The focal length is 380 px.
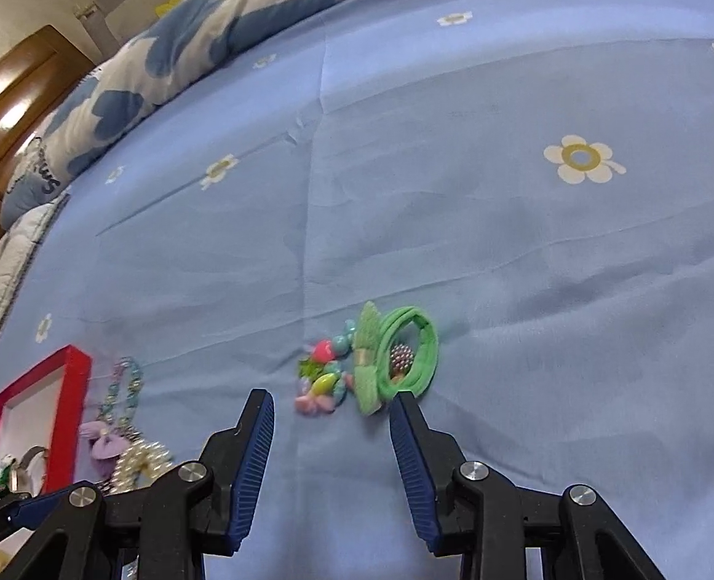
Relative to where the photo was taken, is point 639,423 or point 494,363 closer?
point 639,423

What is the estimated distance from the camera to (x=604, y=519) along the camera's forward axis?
0.057 metres

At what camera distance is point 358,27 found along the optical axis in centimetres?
47.0

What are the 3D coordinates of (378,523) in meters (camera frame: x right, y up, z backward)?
(0.010, -0.095, -0.134)

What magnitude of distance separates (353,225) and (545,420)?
0.525 feet

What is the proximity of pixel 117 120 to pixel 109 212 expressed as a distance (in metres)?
0.371

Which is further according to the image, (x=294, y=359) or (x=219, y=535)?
(x=294, y=359)

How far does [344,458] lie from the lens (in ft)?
0.516

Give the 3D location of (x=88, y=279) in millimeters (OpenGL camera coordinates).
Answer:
(-325, 16, -378)

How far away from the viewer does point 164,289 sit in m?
0.289

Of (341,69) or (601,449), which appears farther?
(341,69)

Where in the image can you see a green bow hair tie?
(393, 357)

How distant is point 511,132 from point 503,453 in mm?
204

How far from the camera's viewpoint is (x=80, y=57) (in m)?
1.091

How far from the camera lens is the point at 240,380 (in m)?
0.205

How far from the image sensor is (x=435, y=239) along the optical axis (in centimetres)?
20.6

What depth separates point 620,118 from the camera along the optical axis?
0.652 feet

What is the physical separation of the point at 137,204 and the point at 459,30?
0.452 m
